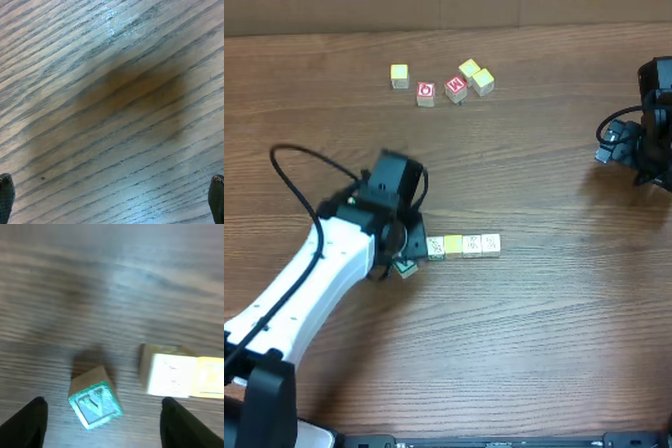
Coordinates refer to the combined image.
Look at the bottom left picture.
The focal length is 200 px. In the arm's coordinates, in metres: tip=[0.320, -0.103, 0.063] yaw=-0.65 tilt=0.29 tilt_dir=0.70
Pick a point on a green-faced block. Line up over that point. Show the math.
Green-faced block: pixel (95, 400)
Where the gripper would land: (95, 376)
Error right in the image ≈ -0.001 m
Error up in the image ≈ -0.013 m
Image right, in the arm's axes = (cos(yaw), sin(yaw)) = (cos(-0.65), sin(-0.65)) = (0.796, -0.605)
Image up, in the arm's axes = (-sin(yaw), cos(yaw)) = (0.605, 0.796)
Move = error right · image right + error up · image up = -0.001 · (0.796, -0.605) + (-0.013) · (0.605, 0.796) = (-0.009, -0.010) m
Goal = tip + move = (0.320, -0.103) + (-0.009, -0.010) = (0.311, -0.113) m
Length of the move = √((-0.009)² + (-0.010)²) = 0.013 m
Lined up already (within 0.02 m)? 0.013 < 0.02, so yes
